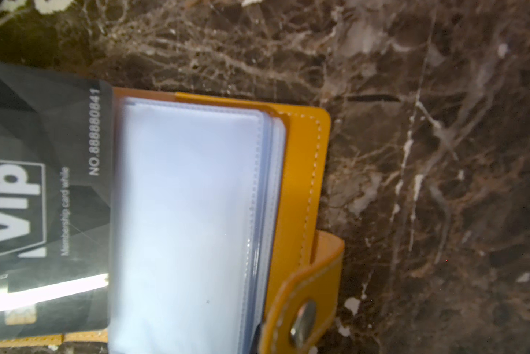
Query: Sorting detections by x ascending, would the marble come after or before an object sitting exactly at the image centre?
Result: After.
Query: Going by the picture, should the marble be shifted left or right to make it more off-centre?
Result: Right.
